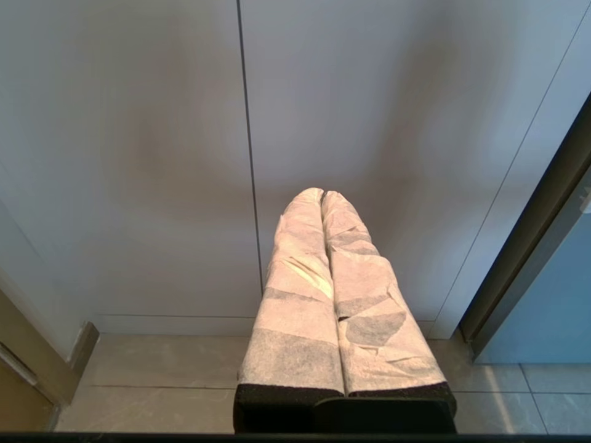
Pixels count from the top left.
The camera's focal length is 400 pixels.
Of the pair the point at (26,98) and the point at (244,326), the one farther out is the point at (244,326).
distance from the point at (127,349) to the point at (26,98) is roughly 74 centimetres
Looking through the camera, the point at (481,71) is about 60 centimetres away.
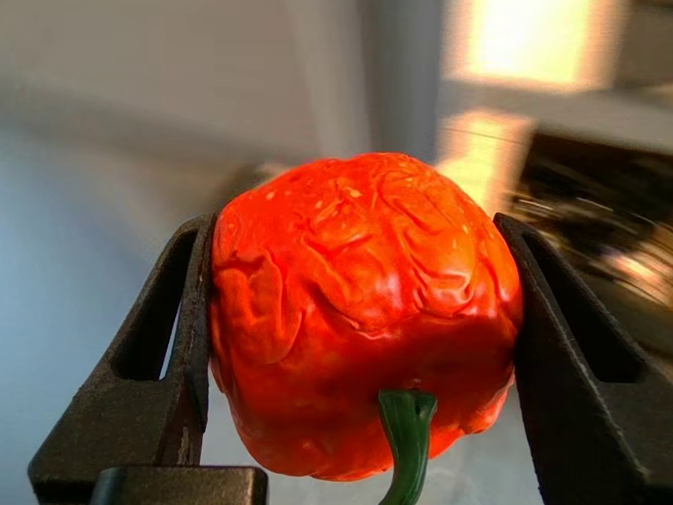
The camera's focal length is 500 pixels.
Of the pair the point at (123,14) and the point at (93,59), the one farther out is the point at (93,59).
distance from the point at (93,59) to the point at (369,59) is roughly 20 centimetres
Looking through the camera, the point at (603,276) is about 114 centimetres away.
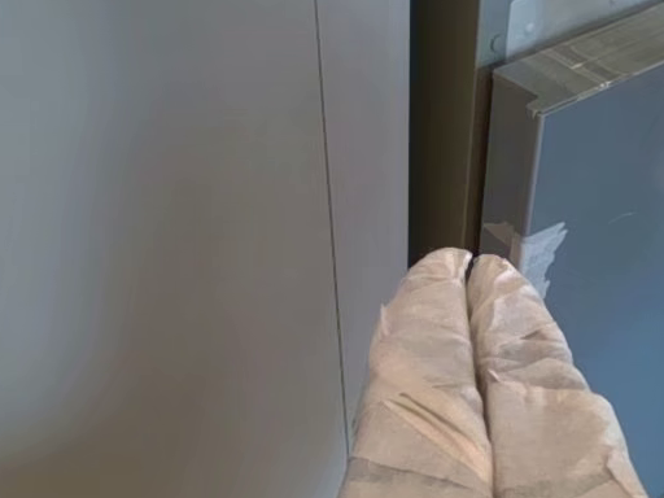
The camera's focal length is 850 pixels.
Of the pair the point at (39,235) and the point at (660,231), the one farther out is the point at (660,231).
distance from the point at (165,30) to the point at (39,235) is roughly 13 centimetres
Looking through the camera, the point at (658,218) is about 68 centimetres away.
